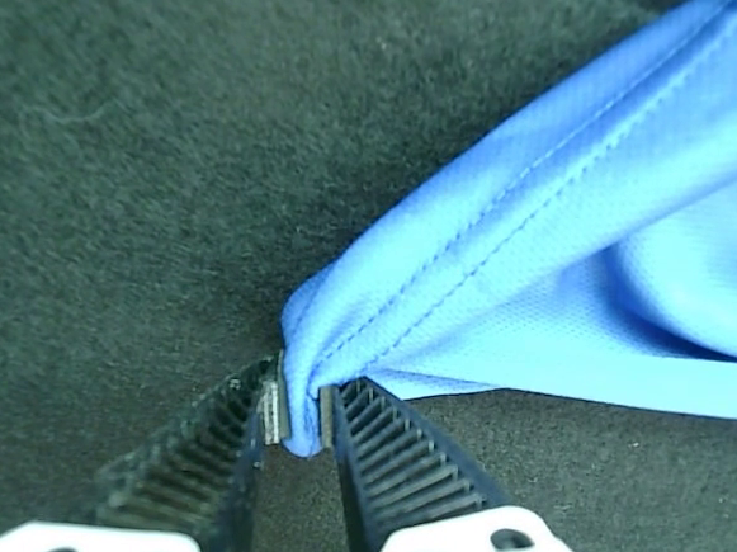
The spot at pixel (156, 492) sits 3.2 inches from the camera.
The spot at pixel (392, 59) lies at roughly 5.2 inches from the camera.
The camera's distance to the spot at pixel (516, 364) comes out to 5.8 inches.
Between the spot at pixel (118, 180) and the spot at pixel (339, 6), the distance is 2.6 inches.
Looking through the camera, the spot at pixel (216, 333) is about 6.1 inches away.
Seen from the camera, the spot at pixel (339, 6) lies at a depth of 5.0 inches.
